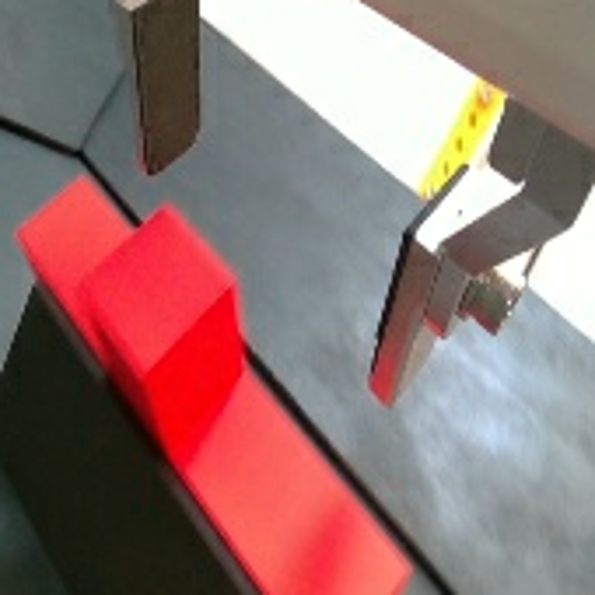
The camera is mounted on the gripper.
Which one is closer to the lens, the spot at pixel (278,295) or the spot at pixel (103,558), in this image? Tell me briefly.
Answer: Looks like the spot at pixel (103,558).
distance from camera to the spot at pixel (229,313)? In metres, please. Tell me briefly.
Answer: About 0.143 m.
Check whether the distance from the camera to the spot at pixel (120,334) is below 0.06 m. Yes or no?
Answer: no
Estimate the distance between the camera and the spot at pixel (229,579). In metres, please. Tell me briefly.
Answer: Approximately 0.135 m.
